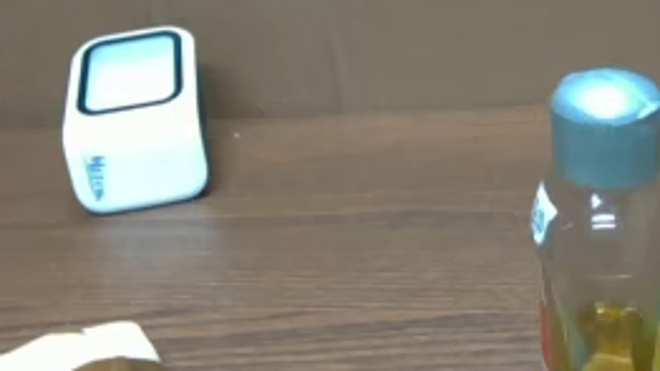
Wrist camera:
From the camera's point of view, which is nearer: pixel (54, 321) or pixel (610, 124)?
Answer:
Pixel (610, 124)
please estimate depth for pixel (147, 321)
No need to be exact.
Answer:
0.44 m
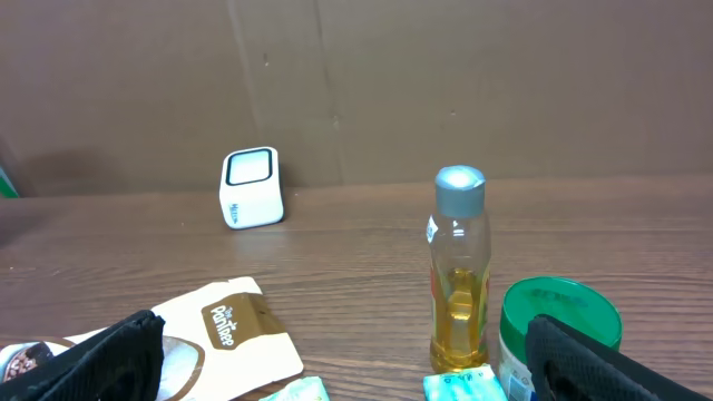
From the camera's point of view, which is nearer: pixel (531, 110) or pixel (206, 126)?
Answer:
Pixel (531, 110)
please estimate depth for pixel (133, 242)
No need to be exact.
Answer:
0.56 m
